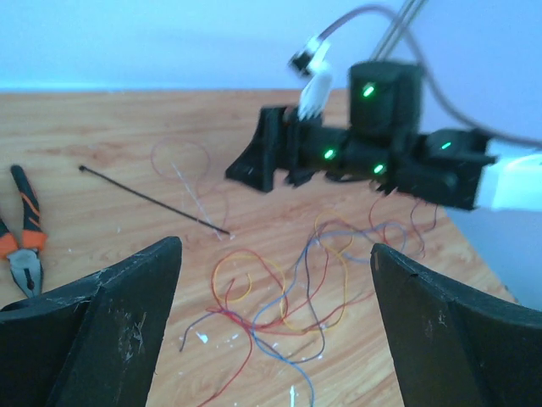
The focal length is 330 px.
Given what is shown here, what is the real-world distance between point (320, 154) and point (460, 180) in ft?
0.472

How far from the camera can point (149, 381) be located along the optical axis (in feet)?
0.382

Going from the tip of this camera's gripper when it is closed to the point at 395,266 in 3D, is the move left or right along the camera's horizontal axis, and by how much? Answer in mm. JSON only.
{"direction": "right", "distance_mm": 43}

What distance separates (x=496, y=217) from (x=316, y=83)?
2.037ft

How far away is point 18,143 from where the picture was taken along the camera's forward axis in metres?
0.484

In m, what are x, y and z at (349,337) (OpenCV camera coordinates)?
(0.111, 0.197, 0.498)

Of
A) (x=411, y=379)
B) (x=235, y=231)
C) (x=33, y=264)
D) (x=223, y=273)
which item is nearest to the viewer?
(x=411, y=379)

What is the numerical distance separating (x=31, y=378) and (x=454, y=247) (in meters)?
0.782

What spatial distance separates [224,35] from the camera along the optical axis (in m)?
0.652

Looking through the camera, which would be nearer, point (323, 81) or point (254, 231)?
point (323, 81)

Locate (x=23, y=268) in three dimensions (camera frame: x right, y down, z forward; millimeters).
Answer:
(-295, 72, 381)

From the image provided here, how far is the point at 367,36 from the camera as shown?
846 mm

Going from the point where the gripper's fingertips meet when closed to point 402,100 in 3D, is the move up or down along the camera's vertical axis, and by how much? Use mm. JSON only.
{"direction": "up", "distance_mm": 116}

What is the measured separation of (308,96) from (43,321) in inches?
13.79

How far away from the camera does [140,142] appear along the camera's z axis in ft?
1.857

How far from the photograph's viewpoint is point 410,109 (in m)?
0.304

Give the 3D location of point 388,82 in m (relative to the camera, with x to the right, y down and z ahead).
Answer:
(0.100, -0.110, 0.294)

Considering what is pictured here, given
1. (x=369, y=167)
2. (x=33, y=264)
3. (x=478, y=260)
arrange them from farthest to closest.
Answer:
1. (x=478, y=260)
2. (x=33, y=264)
3. (x=369, y=167)

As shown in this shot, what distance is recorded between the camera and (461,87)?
76.0 centimetres

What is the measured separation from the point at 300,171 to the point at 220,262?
192mm

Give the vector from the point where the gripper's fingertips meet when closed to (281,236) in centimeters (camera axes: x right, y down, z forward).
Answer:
(1.0, 3.2, 41.3)

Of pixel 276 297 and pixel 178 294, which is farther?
pixel 276 297

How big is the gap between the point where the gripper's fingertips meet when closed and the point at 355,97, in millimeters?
219

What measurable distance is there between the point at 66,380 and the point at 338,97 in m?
0.914

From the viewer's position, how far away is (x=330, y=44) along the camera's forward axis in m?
0.806

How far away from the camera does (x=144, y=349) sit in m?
0.110

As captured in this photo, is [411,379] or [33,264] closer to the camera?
[411,379]
